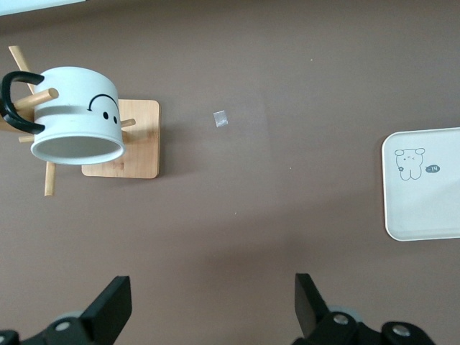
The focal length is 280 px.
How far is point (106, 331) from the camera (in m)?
0.121
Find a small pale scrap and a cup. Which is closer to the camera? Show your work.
Small pale scrap: at (219, 116), depth ≈ 56.9 cm
Cup: at (75, 129), depth ≈ 28.5 cm
Compare the depths: 28.5 < 56.9
Answer: cup
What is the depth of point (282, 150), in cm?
56.7
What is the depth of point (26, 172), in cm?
59.3
